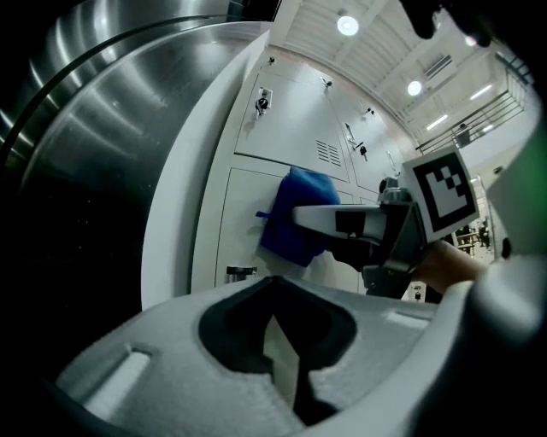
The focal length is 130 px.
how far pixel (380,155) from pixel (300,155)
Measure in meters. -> 0.410 m
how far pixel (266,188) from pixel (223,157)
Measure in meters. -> 0.089 m
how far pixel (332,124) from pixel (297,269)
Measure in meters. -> 0.423 m
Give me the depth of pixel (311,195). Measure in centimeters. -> 15.1 cm
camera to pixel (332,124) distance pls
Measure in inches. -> 12.9 in
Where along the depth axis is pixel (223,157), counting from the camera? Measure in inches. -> 7.7 in
